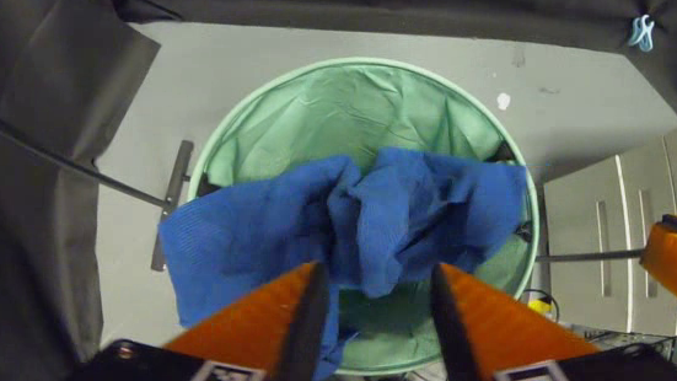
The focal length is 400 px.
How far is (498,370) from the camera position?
0.274 ft

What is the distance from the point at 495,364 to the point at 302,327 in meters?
0.057

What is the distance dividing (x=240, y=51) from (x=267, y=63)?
0.084 m

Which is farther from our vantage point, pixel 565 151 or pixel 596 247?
pixel 565 151

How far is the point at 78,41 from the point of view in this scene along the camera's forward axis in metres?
0.705

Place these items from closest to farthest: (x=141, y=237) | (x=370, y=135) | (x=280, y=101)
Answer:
(x=280, y=101), (x=370, y=135), (x=141, y=237)

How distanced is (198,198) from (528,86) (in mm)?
912

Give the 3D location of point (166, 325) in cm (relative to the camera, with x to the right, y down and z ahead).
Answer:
(-38.6, 36.2, 78.4)

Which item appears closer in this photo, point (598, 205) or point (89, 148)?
point (598, 205)

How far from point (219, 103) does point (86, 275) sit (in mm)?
590

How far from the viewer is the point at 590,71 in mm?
951

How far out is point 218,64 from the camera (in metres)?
0.902

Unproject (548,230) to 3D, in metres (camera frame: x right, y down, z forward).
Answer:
(0.462, 0.124, 0.796)

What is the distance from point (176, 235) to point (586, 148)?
39.39 inches

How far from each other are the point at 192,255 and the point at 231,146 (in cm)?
14.8

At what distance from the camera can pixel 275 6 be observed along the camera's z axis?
835 mm

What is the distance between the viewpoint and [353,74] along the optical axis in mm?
425

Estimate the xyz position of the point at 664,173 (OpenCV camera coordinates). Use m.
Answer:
(0.499, 0.005, 0.460)

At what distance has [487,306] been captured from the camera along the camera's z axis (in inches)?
4.73

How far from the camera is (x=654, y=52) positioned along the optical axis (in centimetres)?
93.4

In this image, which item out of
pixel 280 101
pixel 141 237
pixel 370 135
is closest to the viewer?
pixel 280 101

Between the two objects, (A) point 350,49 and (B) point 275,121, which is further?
(A) point 350,49

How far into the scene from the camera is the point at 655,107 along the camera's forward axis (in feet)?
3.155
